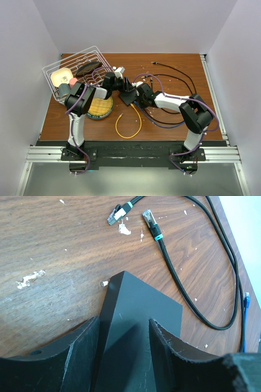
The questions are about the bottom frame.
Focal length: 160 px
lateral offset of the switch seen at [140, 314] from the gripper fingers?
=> Right 0.6 in.
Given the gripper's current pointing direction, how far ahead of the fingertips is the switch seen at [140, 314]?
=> ~0.3 in.
